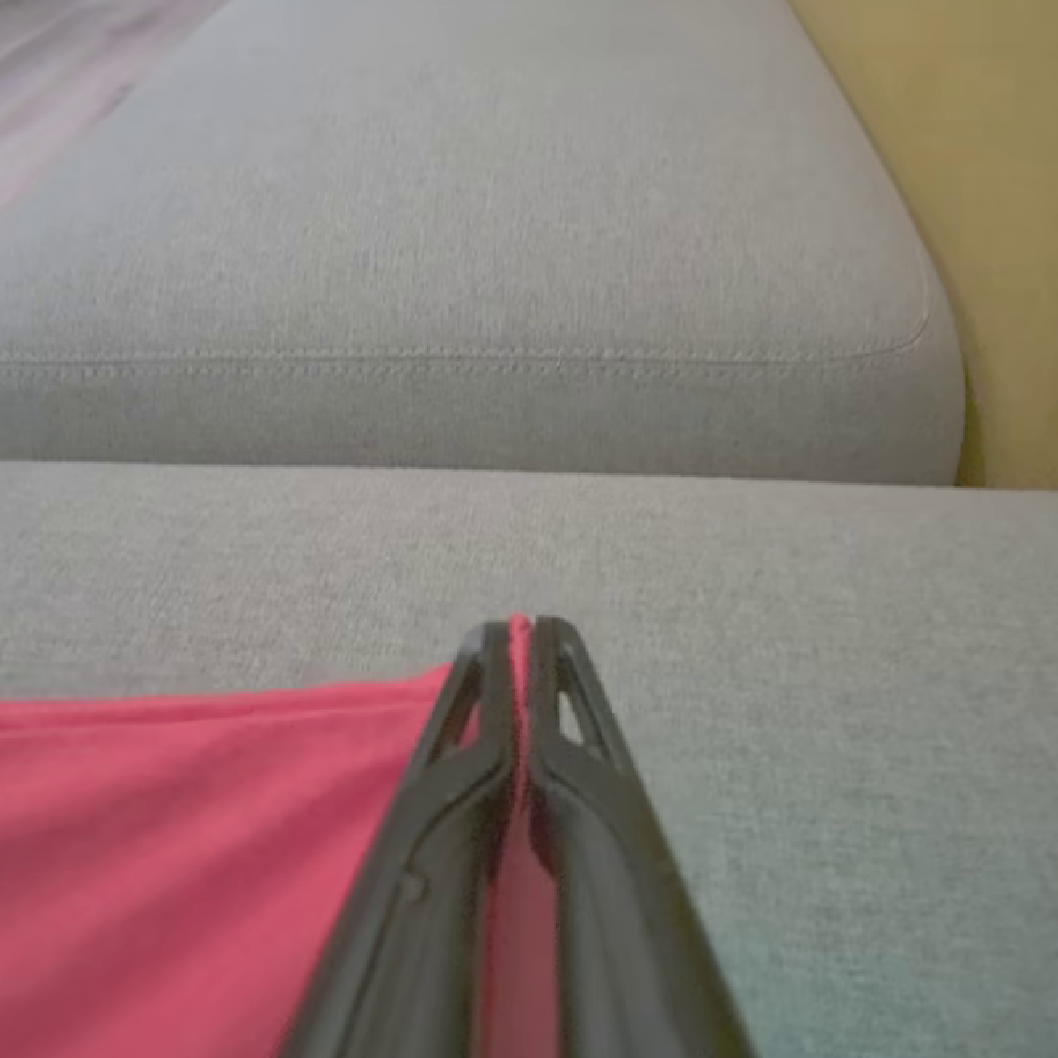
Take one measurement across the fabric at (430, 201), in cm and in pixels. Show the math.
Physical size ≈ 48.9 cm
Opposite edges: (36, 191), (903, 214)
Apparent size = √((903 − 36)² + (214 − 191)²) = 867 px
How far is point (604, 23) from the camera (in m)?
0.568
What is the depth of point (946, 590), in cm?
21.8
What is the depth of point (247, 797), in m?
0.160
